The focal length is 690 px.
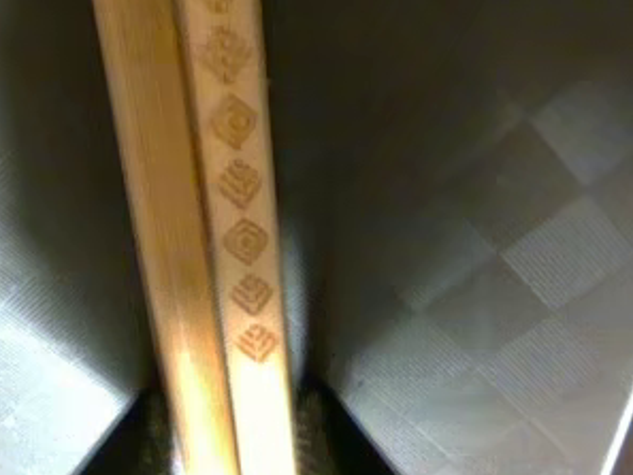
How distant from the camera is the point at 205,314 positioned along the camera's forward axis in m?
0.079

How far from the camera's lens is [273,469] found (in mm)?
91

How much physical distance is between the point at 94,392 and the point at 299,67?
0.175 feet

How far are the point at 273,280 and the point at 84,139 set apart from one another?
27 millimetres

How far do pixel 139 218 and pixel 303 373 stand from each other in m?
0.035

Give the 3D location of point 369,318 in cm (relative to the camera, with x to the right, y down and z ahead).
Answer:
(0.7, 1.0, 9.4)

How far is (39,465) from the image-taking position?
0.100m

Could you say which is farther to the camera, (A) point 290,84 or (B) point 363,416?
(B) point 363,416

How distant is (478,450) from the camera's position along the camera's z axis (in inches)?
4.23

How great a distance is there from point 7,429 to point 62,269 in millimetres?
29

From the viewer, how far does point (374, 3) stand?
74 millimetres

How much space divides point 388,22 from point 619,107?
29mm

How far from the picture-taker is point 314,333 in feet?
0.308

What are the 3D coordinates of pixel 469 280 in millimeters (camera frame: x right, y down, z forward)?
(19, 5, 93)

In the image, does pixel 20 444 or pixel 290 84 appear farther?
pixel 20 444

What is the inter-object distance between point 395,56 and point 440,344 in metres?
0.040

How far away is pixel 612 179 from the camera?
0.088 metres

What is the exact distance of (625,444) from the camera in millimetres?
109

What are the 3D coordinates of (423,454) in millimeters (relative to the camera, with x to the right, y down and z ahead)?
(15, 32, 107)

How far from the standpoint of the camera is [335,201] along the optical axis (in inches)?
3.34
